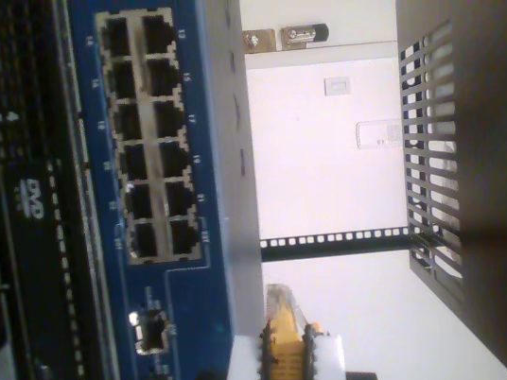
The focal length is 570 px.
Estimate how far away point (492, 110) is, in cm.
34.7
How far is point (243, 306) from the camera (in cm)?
25.4
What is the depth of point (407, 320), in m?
2.795
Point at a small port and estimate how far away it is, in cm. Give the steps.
Location: (175, 161)
Opposite edges: (172, 141), (177, 176)
Apparent span = √((177 − 172)² + (176 − 141)²) = 35 px
Actual span ≈ 1.2 cm
Distance from the camera = focal length × actual span ÷ apparent span = 570 × 1.2 ÷ 35 = 19.5 cm
